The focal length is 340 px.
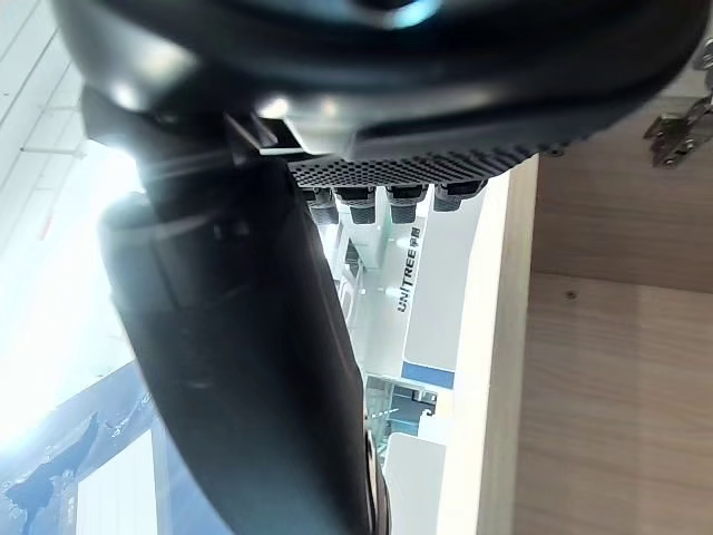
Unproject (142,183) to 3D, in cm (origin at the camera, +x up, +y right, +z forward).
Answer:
(1.3, -3.2, 4.8)

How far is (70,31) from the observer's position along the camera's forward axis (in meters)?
0.04

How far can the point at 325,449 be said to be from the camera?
61mm

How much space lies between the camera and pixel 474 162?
0.07 m

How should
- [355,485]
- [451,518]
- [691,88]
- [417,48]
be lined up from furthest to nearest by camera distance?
1. [691,88]
2. [451,518]
3. [355,485]
4. [417,48]

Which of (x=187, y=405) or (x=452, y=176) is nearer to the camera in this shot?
(x=187, y=405)

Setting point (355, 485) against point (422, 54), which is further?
point (355, 485)

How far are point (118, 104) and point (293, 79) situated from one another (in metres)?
0.03

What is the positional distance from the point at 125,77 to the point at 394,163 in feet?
0.17

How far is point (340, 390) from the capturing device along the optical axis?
0.211 ft

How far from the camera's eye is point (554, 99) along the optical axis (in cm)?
4.7

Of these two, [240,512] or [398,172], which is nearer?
[240,512]

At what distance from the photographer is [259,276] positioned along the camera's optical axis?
51 mm

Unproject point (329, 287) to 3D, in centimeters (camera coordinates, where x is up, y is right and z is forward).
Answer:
(-0.3, -0.7, 6.8)

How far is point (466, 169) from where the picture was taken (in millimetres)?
81

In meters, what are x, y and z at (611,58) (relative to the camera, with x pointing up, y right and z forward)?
(0.028, 0.033, 0.044)

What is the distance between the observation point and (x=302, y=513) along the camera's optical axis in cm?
6.1

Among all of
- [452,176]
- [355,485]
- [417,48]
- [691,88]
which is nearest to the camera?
[417,48]

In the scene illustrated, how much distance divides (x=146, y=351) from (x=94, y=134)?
0.03 metres

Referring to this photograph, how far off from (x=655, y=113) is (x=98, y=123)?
0.29 metres

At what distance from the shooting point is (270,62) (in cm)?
4.2

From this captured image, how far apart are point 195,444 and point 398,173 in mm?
72

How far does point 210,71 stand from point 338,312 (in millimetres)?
45
